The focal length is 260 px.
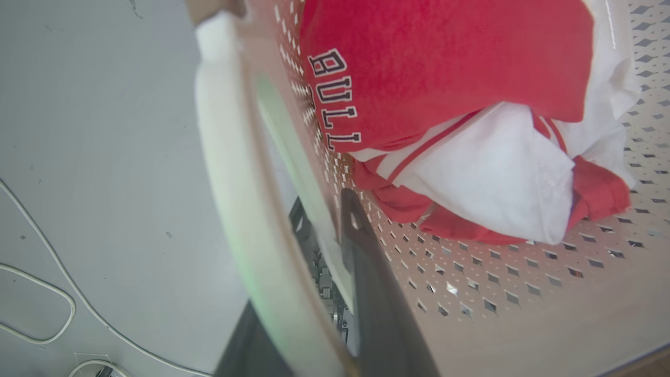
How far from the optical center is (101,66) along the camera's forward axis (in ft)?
1.40

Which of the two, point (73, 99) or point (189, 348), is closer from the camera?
point (73, 99)

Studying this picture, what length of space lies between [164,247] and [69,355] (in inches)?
14.93

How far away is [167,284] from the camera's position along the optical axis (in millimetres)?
510

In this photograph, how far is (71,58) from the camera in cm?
42.0

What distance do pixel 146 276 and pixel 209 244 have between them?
159mm

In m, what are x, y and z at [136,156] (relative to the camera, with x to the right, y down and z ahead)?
(-0.371, -0.044, 0.471)

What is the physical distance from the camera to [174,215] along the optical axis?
49.6cm

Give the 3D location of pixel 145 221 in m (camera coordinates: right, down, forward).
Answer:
(-0.372, 0.080, 0.495)

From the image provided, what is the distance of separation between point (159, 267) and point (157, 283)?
36 millimetres

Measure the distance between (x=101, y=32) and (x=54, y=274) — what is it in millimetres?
482

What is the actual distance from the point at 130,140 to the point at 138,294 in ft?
1.04

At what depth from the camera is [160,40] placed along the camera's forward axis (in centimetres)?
42.3

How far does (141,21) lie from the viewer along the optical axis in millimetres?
413

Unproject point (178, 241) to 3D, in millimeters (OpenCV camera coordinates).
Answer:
(-306, 119, 496)

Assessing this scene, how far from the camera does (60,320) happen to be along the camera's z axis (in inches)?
20.21

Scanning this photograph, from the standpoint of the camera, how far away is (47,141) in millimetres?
452

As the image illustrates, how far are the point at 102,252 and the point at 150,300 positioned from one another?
0.446 feet

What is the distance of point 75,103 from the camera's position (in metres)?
0.44
